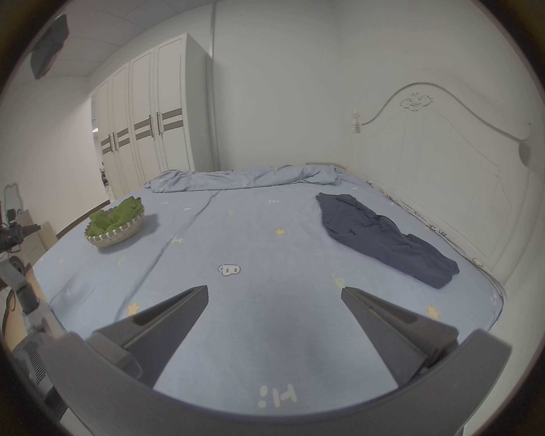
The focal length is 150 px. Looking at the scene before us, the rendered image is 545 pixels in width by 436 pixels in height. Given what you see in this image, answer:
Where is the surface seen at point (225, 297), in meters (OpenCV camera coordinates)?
(-0.090, 0.151, 0.255)

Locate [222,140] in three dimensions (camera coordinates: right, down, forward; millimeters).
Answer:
(-636, -990, 1689)

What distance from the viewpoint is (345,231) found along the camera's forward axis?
427 millimetres

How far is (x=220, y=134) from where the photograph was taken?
1.644 m

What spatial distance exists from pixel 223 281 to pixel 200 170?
152.3 centimetres

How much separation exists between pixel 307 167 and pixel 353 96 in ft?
3.177

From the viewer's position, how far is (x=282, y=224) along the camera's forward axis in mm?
493

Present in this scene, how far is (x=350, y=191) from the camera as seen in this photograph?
0.804 m

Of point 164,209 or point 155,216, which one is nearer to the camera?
point 155,216

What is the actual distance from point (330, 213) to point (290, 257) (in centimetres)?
28.0

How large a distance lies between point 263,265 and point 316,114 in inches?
73.77

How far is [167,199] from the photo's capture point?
29.77 inches

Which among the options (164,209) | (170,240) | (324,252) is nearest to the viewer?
(324,252)

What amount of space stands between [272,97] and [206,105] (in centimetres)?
80.4

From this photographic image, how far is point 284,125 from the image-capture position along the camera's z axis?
1588mm

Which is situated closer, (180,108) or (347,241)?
(347,241)

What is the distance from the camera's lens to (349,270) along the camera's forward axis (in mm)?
304

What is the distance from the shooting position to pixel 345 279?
0.926 ft

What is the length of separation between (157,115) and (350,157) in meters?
1.992

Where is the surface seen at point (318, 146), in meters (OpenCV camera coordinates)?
(0.590, -0.905, 1.691)

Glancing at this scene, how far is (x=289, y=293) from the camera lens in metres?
0.263

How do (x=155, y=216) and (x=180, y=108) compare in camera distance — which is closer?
(x=155, y=216)

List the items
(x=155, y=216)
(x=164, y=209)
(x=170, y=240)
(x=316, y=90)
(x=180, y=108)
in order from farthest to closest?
(x=316, y=90), (x=180, y=108), (x=164, y=209), (x=155, y=216), (x=170, y=240)
